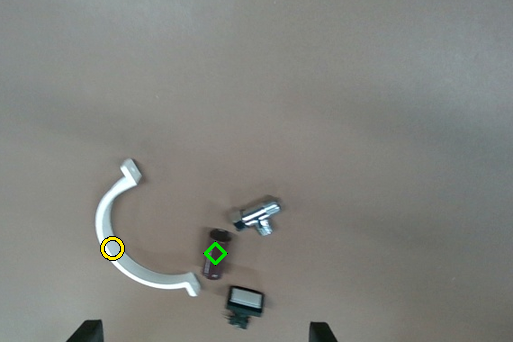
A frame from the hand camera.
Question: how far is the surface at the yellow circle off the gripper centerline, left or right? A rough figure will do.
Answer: left by 0.15 m

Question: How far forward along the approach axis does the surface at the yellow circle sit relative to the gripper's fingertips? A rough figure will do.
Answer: 0.30 m

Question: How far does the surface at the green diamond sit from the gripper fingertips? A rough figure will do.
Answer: 0.27 m

